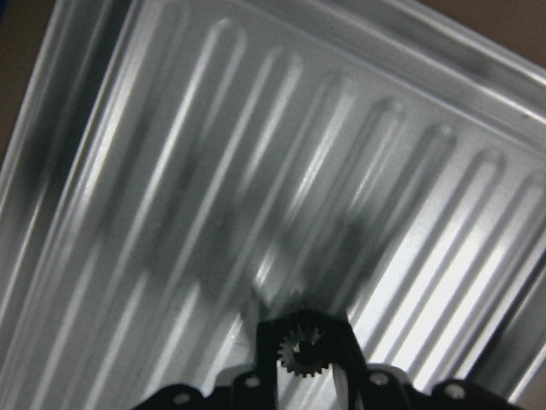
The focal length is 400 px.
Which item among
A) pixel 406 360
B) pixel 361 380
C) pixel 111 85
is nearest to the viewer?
pixel 361 380

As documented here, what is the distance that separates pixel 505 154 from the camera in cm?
13.9

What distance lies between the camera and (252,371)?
12.0cm

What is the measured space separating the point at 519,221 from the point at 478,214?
0.016 m

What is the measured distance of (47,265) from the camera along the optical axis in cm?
14.6

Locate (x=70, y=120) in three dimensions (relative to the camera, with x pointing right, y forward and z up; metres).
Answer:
(-0.070, 0.136, 0.029)

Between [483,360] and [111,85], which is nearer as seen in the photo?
[111,85]

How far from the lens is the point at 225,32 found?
0.430 ft

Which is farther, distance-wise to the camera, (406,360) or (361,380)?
(406,360)

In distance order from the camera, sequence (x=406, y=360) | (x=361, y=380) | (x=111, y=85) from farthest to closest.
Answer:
(x=406, y=360) > (x=111, y=85) > (x=361, y=380)

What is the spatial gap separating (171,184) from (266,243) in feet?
0.131

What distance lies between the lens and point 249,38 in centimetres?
13.2

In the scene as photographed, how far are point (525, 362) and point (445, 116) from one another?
0.100 meters

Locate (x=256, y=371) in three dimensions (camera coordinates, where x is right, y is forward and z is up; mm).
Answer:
(-6, 119, -50)

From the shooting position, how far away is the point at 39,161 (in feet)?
0.455

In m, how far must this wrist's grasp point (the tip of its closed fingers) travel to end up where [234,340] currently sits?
0.029

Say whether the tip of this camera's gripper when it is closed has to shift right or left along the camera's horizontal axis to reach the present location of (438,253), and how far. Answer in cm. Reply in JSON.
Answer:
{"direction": "right", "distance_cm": 4.9}

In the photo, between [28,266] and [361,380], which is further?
[28,266]

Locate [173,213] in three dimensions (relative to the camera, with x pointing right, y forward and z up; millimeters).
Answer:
(-37, 143, -3)

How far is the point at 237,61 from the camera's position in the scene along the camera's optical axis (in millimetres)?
133

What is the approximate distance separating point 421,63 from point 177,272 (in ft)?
0.370

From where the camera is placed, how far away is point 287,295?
0.491ft

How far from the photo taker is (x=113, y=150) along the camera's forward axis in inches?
5.45

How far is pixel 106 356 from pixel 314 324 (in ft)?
0.269

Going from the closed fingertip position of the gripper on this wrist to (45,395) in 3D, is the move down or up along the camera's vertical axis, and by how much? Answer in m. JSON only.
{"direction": "down", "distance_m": 0.018}

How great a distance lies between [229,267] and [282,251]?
0.069 ft

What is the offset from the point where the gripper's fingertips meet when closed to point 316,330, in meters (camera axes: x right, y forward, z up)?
(0.003, -0.017, 0.012)
